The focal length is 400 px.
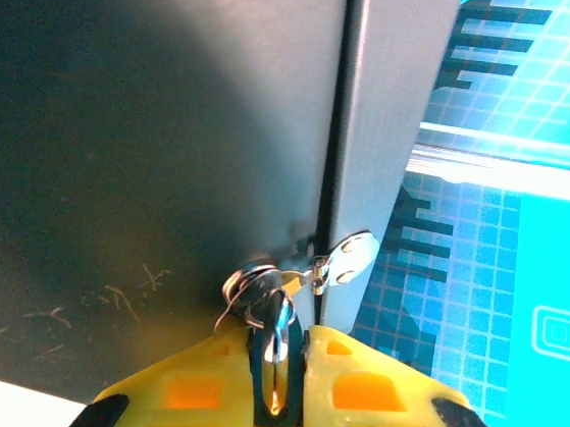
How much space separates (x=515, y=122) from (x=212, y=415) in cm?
69.7

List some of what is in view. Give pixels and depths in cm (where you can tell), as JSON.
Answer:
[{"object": "metal hasp", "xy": [349, 258]}, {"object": "padlock", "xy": [273, 367], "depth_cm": 6.7}, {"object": "box", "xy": [151, 116]}]

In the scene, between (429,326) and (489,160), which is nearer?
(429,326)

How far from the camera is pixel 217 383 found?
6.9 cm

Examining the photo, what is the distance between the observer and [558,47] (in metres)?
0.485

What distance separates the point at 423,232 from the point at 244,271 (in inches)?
27.22

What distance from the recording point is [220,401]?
0.064 m

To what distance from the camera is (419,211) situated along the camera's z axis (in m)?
0.736

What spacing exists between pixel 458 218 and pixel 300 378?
2.365 feet

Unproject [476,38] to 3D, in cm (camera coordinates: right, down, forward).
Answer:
(24.4, -22.3, 50.4)

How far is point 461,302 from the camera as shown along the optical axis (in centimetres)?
67.1

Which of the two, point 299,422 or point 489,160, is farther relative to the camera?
point 489,160

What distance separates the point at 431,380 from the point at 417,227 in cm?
69.1

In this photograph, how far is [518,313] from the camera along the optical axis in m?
0.655

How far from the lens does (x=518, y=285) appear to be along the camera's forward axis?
671 mm

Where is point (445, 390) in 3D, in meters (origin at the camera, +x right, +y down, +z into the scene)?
(0.026, 0.029, 0.065)

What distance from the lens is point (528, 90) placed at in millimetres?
557

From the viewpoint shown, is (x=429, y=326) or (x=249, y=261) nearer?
(x=249, y=261)
